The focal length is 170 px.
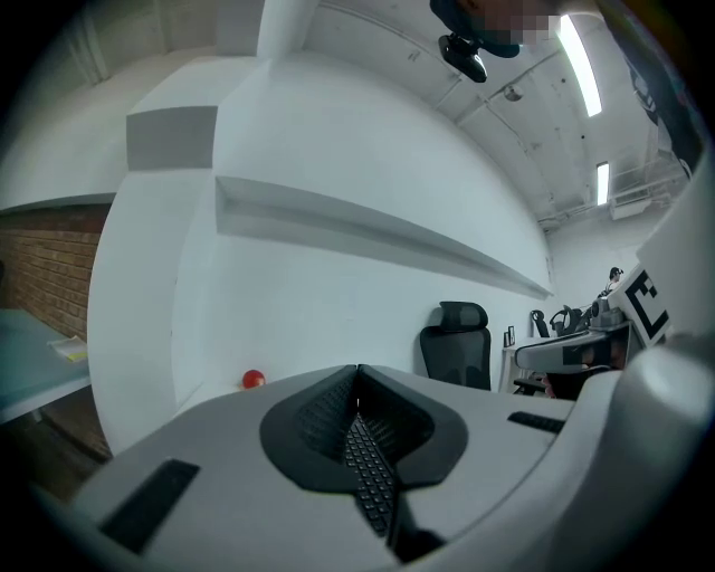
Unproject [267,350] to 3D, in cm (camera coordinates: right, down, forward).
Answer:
(-36.2, 26.0, 59.4)

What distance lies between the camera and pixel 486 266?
4.258 ft

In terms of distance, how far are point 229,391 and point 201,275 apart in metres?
0.461

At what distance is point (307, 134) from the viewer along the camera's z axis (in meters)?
0.577

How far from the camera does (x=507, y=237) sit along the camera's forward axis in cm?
131.6

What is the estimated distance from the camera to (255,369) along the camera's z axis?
1.845 feet

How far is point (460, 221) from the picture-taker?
943mm

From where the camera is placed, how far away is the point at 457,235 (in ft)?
2.965

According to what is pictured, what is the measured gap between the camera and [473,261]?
1.228 meters

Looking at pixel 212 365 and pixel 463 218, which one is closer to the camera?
pixel 212 365

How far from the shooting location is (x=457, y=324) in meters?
0.894

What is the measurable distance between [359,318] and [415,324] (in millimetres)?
340

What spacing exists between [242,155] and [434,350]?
49.21 inches

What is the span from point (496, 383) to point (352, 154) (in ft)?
7.185

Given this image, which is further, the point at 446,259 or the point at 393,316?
the point at 446,259

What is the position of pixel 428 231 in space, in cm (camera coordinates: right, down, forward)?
(36.6, -28.1, 83.7)

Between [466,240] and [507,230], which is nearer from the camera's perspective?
[466,240]

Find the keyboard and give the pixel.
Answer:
[374,487]
